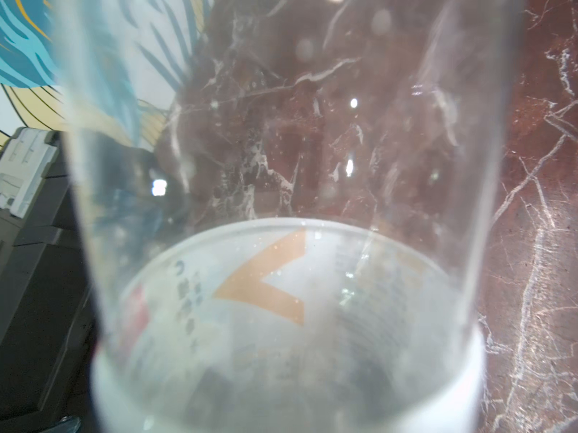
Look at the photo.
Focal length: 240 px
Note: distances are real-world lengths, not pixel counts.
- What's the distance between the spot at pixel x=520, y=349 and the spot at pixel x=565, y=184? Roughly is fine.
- approx. 159 millimeters
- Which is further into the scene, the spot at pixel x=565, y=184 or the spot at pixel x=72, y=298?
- the spot at pixel x=72, y=298
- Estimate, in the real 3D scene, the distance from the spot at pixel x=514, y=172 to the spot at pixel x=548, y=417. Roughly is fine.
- approx. 212 millimeters
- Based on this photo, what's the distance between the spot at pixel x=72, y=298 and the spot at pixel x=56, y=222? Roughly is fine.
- approx. 86 millimeters
